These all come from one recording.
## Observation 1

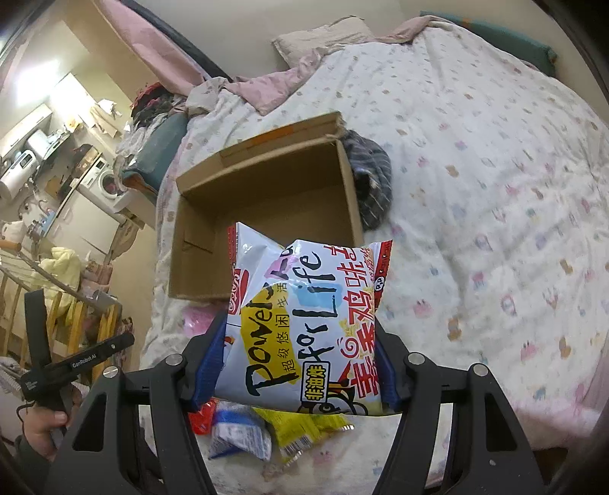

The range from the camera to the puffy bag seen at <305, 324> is 8 centimeters.
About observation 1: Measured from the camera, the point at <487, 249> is 23 centimeters away.
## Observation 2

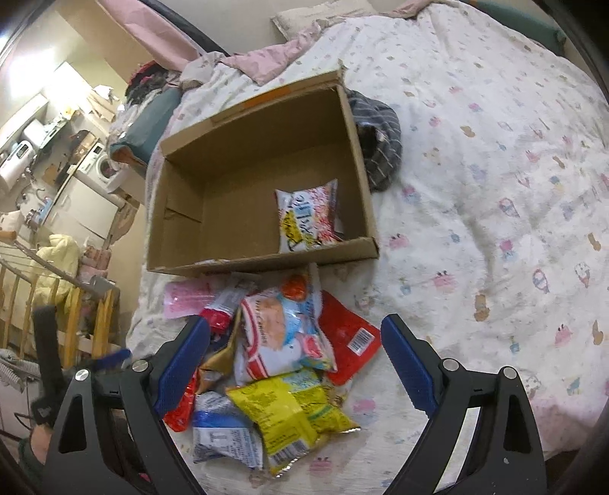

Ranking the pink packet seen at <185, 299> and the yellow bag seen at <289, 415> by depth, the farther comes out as the pink packet.
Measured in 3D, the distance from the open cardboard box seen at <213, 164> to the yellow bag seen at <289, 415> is 35 centimeters.
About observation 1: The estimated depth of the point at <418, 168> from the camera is 34 centimeters.
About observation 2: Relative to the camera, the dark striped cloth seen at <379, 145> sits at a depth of 25 centimeters.
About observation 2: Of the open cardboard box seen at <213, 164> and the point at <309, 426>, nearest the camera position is the point at <309, 426>.
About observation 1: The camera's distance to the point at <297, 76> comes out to 72 centimeters.
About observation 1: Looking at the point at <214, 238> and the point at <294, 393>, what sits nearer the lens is the point at <294, 393>.
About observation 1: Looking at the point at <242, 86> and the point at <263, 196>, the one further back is the point at <242, 86>.
